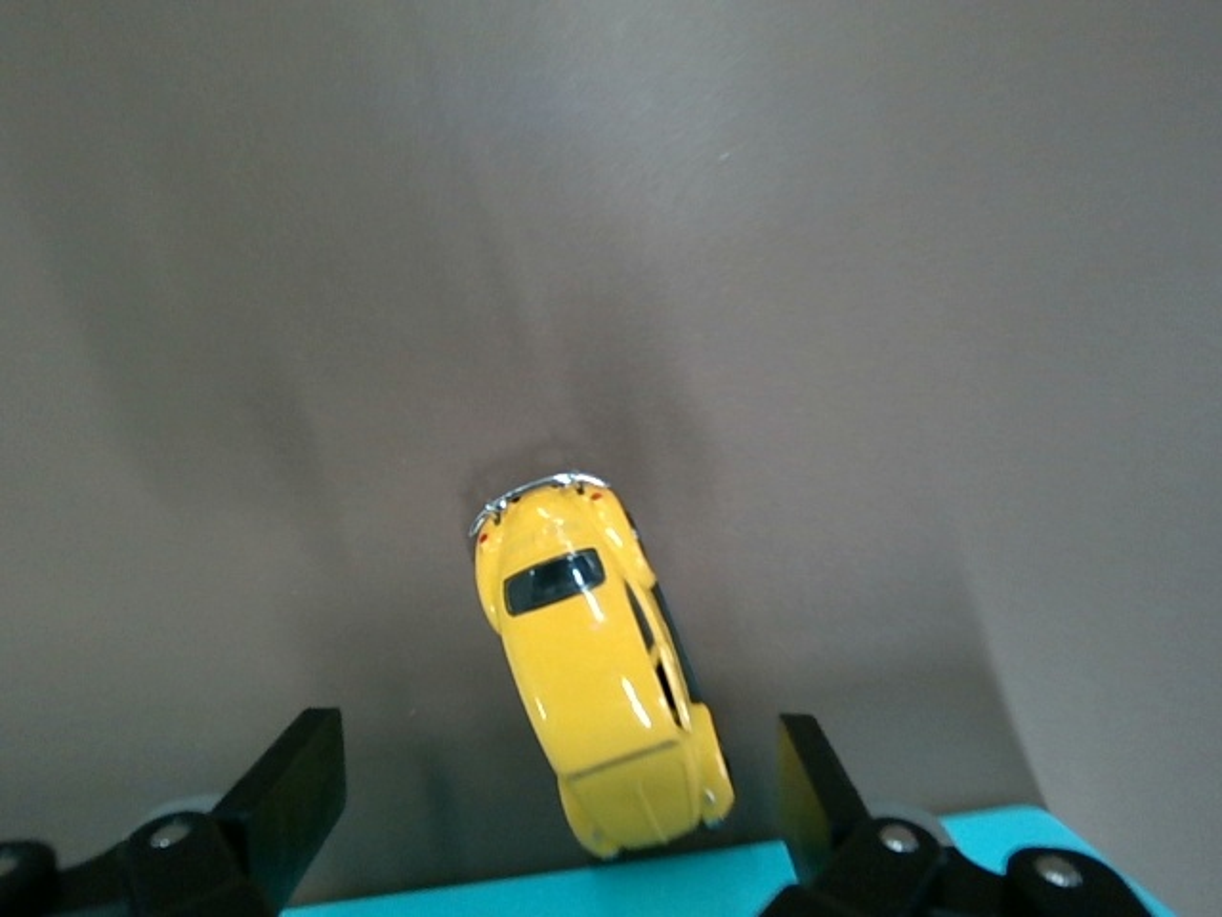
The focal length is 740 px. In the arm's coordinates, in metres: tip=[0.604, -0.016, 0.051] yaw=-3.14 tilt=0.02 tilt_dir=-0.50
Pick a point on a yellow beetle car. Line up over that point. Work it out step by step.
Yellow beetle car: at (596, 667)
Spot straight below the gripper: (574, 682)
Error right in the image ≈ 0.006 m
Error up in the image ≈ 0.003 m
Image right, in the arm's axes = (cos(yaw), sin(yaw)) = (cos(-3.14), sin(-3.14)) = (-1.000, -0.002)
Image up, in the arm's axes = (-sin(yaw), cos(yaw)) = (0.002, -1.000)
Move = error right × image right + error up × image up = 0.006 × (-1.000, -0.002) + 0.003 × (0.002, -1.000) = (-0.006, -0.003) m
New position = tip + move = (0.604, -0.016) + (-0.006, -0.003) = (0.598, -0.019) m
Distance to move = √((-0.006)² + (-0.003)²) = 0.007 m
Lined up already (within 0.02 m)? 0.007 < 0.02, so yes
